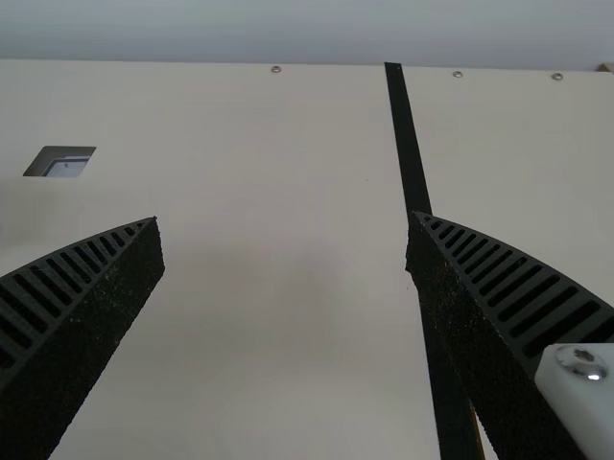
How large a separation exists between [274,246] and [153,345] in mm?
125

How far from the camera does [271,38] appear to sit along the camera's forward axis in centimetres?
57.6

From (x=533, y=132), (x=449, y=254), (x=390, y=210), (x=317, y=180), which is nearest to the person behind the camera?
(x=449, y=254)

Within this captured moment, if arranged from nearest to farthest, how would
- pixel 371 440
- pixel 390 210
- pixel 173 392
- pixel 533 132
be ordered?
pixel 371 440 < pixel 173 392 < pixel 390 210 < pixel 533 132

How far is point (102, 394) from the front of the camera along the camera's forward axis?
0.259 metres

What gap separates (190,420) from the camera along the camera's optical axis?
0.814ft

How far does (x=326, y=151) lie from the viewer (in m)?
0.417

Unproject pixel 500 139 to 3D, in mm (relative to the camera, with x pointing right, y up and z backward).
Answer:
(218, 102, -424)

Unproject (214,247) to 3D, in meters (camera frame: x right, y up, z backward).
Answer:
(-0.084, -0.016, -0.338)

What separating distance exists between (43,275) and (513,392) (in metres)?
0.100

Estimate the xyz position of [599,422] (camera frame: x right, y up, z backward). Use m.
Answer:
(0.041, -0.027, -0.053)

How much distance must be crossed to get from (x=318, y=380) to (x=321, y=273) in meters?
0.089

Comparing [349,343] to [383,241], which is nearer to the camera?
[349,343]

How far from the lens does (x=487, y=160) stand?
0.402m

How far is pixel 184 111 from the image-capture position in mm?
474

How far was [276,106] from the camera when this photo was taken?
474mm

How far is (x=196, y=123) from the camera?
459 mm

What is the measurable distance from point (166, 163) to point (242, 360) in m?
0.244

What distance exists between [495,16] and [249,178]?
0.435 meters

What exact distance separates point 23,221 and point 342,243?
1.018 feet

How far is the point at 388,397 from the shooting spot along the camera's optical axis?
10.08 inches

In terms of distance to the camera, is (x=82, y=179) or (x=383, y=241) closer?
(x=383, y=241)
